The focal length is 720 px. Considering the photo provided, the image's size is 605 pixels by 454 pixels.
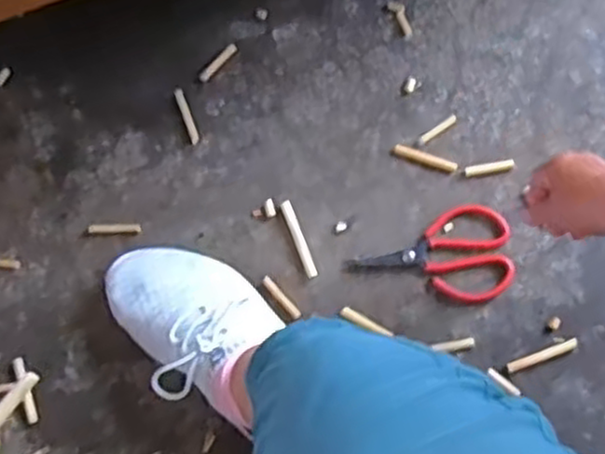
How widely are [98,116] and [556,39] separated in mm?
491

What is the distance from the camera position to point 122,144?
773 millimetres

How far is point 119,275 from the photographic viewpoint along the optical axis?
0.71 meters

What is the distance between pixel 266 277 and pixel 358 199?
0.12 m

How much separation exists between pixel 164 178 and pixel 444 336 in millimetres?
319

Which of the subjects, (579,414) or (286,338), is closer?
(286,338)

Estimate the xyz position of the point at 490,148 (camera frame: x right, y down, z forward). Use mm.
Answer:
(196, -81, 733)

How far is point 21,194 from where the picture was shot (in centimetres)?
76.4

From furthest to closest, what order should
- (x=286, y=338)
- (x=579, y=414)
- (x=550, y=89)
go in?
(x=550, y=89), (x=579, y=414), (x=286, y=338)

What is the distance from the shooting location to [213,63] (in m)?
0.78

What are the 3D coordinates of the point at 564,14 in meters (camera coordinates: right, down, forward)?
(0.286, -0.234, 0.748)

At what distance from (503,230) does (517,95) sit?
0.500ft

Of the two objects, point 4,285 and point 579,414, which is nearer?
point 579,414

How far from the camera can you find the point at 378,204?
727 millimetres

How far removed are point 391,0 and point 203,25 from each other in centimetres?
20.8

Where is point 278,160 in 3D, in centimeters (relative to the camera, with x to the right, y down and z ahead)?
(-2.3, -6.8, 75.1)

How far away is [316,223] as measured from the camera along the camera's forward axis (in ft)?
2.40

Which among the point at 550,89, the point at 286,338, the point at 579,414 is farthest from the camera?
the point at 550,89

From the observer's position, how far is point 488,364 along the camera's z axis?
685 millimetres

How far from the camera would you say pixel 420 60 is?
0.76m

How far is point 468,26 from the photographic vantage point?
762 mm

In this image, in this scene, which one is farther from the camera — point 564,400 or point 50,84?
point 50,84

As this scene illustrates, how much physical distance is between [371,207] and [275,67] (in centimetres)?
18.6
